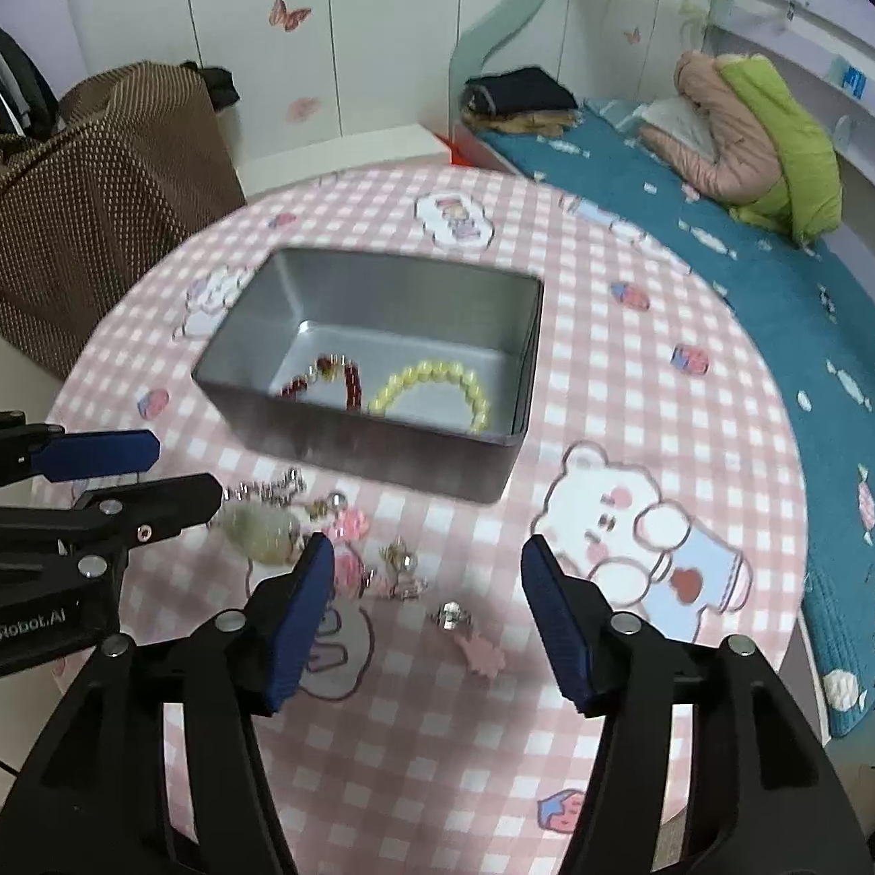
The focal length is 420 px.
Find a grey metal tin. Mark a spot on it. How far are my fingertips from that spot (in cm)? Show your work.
Where the fingertips would meet: pixel (429, 552), depth ≈ 12.9 cm
Grey metal tin: pixel (359, 464), depth ≈ 19.3 cm
Ahead = object depth - fingertip depth = 19.3 - 12.9 = 6.4 cm
Right of the fingertips ≈ -3.2 cm
Down from the fingertips ≈ -2.4 cm
Straight-line distance = √(ahead² + right² + down²) = √(6.4² + (-3.2)² + (-2.4)²) = 7.5 cm
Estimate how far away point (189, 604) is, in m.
0.177
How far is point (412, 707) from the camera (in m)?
0.157
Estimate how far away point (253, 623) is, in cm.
7.6
